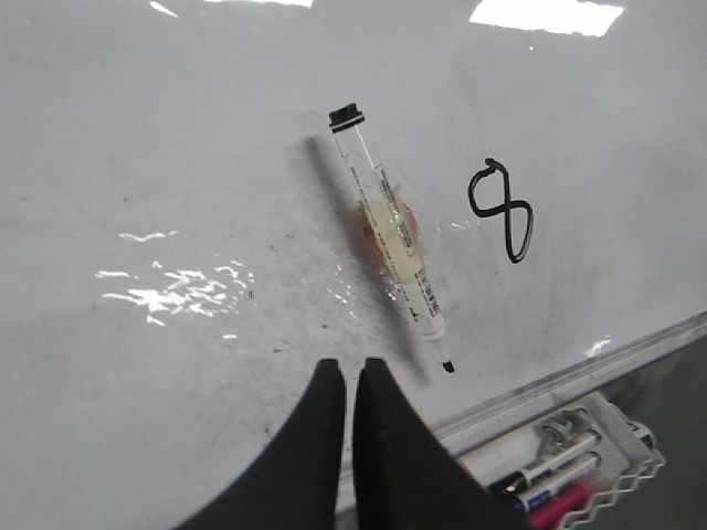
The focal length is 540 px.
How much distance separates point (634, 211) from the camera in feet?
1.317

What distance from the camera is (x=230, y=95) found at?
0.229 meters

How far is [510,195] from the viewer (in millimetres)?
327

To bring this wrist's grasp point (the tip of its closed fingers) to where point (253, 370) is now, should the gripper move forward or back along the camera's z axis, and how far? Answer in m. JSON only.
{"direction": "forward", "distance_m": 0.116}

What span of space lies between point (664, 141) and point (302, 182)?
323 millimetres

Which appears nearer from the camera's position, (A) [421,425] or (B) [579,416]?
(A) [421,425]

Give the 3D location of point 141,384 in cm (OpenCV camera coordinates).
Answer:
(-8.0, 5.3, 20.6)

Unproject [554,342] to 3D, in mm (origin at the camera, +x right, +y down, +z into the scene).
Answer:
(126, 63, 345)

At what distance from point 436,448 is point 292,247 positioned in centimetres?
17.1

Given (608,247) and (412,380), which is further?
(608,247)

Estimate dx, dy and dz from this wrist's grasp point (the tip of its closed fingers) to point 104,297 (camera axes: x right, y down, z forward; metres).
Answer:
(-0.091, -0.013, 0.084)

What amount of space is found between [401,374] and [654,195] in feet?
0.877

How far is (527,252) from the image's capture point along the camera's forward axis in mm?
335

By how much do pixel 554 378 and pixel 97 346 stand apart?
0.265 meters

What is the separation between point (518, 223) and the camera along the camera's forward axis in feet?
1.086

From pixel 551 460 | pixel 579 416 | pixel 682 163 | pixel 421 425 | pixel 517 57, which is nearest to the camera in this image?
pixel 421 425

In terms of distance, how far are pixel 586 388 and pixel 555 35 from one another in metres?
0.228

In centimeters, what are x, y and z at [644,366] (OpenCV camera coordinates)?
(20.9, 8.9, 39.7)

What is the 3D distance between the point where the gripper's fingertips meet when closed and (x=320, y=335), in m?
0.136

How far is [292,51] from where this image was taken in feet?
0.807

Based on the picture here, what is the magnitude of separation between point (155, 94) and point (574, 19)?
11.26 inches

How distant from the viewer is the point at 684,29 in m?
0.446

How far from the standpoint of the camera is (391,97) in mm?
278

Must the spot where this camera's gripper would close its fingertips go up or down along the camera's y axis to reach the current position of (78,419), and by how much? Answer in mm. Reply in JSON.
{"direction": "down", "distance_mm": 29}

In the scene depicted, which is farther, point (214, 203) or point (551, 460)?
point (551, 460)

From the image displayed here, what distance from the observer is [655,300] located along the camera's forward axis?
41.5cm

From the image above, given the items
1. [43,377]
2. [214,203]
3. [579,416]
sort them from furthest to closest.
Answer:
[579,416] > [214,203] > [43,377]
